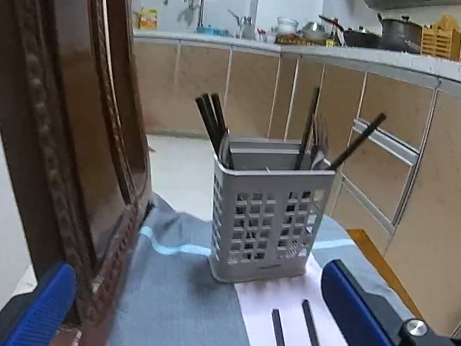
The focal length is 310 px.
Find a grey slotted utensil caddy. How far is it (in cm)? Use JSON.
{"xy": [269, 207], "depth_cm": 34.5}
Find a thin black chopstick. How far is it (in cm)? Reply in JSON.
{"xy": [375, 124], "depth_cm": 29.4}
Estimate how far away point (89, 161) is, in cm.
24.2
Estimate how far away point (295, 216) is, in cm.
35.6
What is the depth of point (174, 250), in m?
0.43
